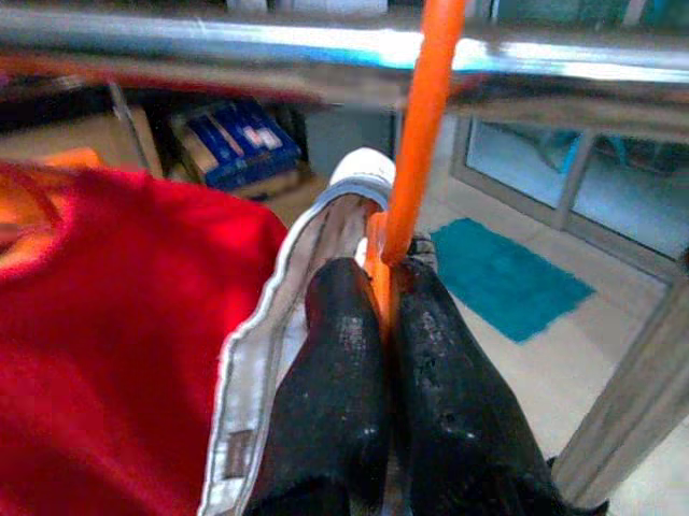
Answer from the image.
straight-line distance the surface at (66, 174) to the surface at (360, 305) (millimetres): 235
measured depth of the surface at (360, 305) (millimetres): 73
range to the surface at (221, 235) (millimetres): 297
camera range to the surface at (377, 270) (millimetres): 87
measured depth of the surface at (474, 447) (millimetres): 55
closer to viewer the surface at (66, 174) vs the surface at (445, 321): surface at (445, 321)
